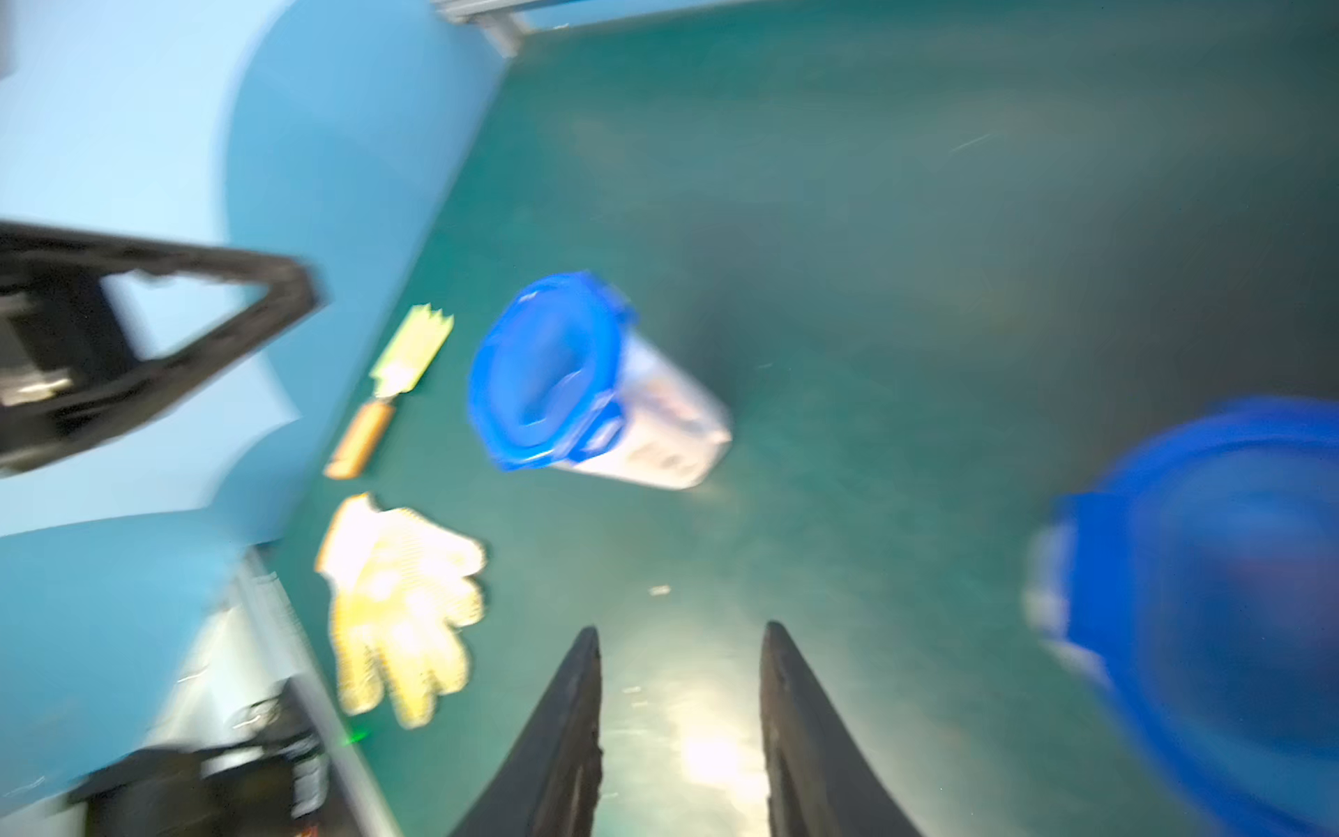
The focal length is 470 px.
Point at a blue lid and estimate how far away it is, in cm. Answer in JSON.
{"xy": [546, 361], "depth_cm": 22.8}
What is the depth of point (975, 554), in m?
0.236
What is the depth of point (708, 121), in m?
0.415
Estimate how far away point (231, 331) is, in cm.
15.6
